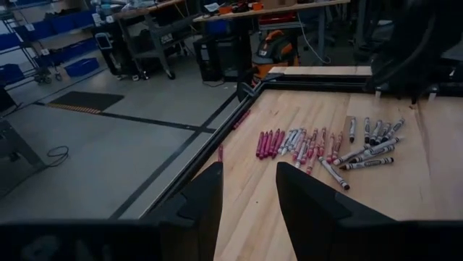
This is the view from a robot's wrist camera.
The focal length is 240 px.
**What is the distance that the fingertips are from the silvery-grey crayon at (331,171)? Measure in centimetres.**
34 cm

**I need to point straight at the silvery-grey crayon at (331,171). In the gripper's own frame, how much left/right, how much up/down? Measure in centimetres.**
16 cm to the right, 15 cm down

